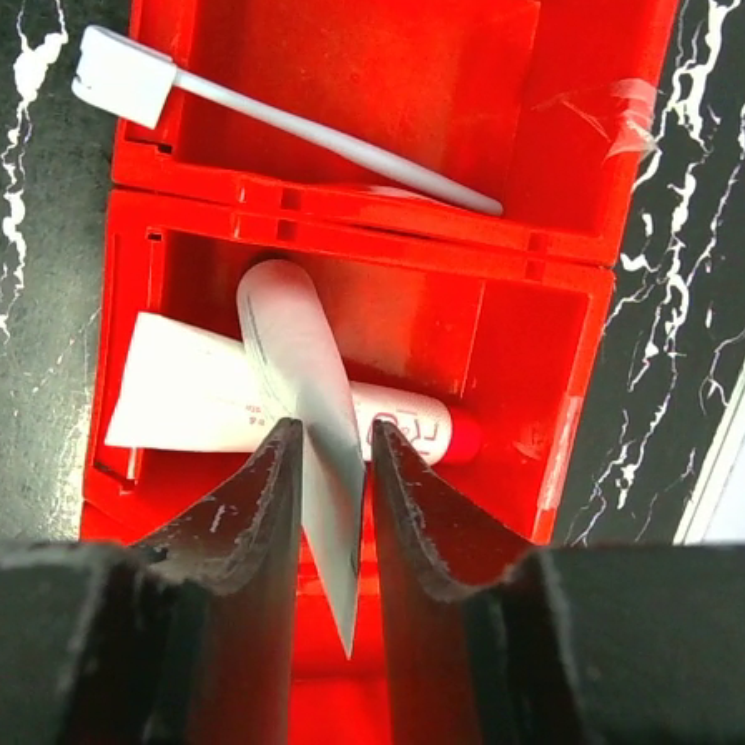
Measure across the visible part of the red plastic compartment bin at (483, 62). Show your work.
Actual span ≈ 17.3 cm
Opposite edges: (149, 43), (646, 106)
Span in the image = √((646 − 149)² + (106 − 43)²) = 501 px
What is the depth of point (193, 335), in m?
0.232
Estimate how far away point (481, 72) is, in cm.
28.8
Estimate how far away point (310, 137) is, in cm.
24.0
